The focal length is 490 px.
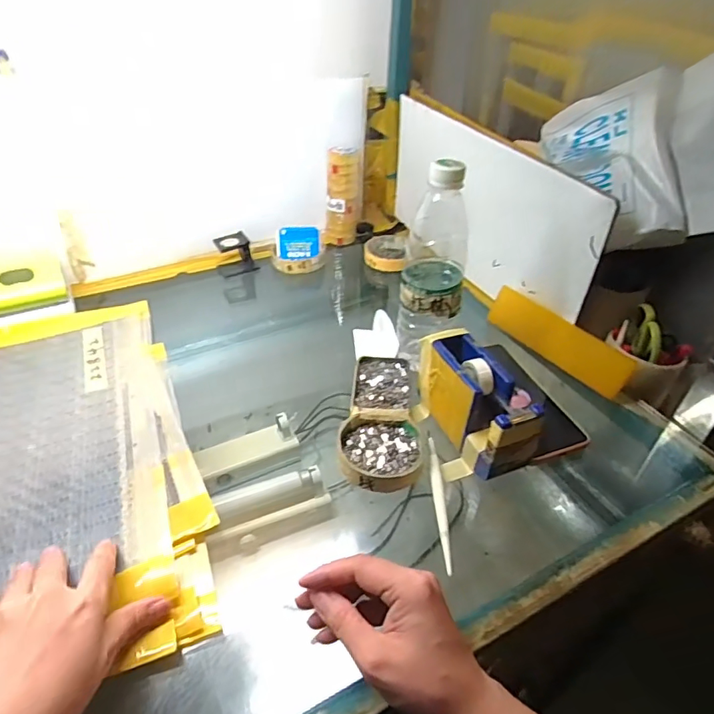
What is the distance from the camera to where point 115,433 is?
0.47 meters

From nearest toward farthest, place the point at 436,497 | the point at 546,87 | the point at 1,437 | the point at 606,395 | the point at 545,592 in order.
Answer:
1. the point at 545,592
2. the point at 436,497
3. the point at 1,437
4. the point at 606,395
5. the point at 546,87

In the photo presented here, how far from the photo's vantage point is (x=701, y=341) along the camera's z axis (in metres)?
0.56

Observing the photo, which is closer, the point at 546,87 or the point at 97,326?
the point at 97,326

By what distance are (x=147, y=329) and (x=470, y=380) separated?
15.63 inches

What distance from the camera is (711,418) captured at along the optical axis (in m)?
0.49

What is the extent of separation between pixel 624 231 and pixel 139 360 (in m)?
0.55

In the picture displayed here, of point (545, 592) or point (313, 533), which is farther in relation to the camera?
point (313, 533)

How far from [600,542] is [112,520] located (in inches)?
15.89

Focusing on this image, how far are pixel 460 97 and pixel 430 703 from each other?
95.3 centimetres

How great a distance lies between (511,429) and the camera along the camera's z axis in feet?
1.31

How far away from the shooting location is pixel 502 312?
64.7cm

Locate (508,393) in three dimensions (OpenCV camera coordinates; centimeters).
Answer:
(13.8, 3.3, 44.5)

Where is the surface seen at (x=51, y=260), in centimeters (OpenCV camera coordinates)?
(-39.1, -12.3, 62.6)

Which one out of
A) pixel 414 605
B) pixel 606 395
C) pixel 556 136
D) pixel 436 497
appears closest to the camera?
pixel 414 605

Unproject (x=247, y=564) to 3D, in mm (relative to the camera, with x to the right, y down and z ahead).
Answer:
(-127, 241, 571)

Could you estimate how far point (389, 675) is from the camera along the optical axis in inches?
11.19

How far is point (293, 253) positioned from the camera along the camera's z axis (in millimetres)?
755

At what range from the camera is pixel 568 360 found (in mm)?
592

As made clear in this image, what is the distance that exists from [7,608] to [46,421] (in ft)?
0.78

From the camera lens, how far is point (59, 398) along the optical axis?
1.676 feet

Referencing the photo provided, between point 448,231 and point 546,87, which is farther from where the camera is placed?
point 546,87

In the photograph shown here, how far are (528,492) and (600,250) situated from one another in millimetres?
335
